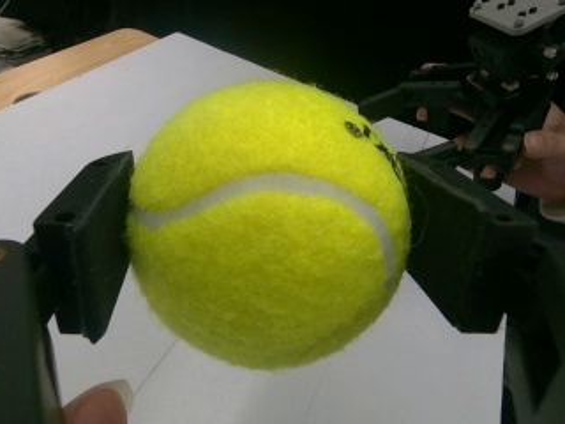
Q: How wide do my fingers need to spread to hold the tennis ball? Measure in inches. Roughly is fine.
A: 3
